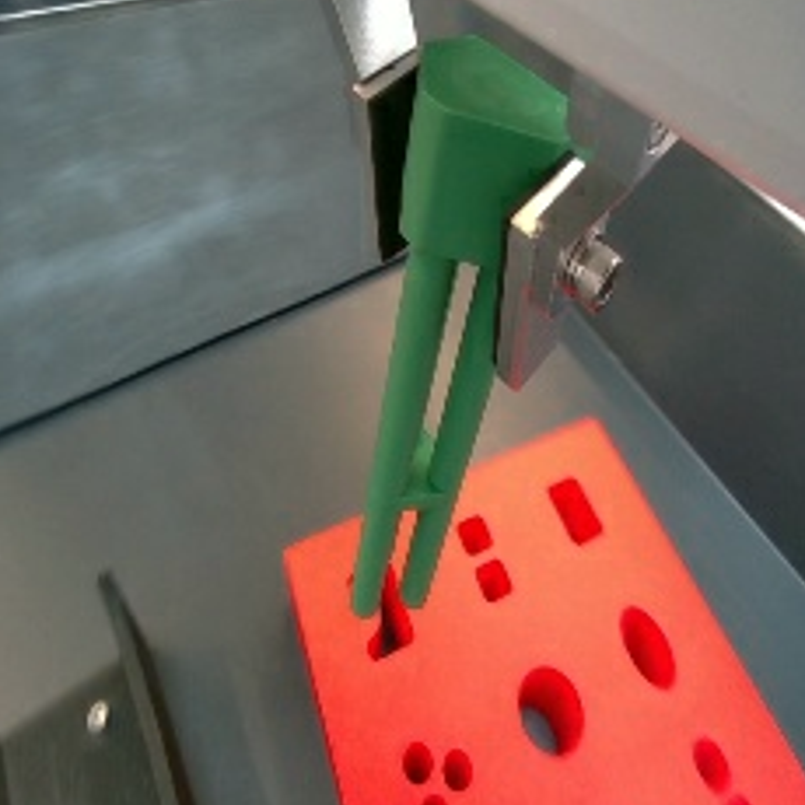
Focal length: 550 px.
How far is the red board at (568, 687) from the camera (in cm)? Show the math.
Actual size ≈ 22.7 cm
Edges: (342, 784), (715, 626)
Apparent size = √((715 − 342)² + (784 − 626)²) = 405 px
Distance = focal length × actual size ÷ apparent size = 550 × 22.7 ÷ 405 = 30.8 cm
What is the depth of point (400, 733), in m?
0.279
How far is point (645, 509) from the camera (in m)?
0.366
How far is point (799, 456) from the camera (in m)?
0.399
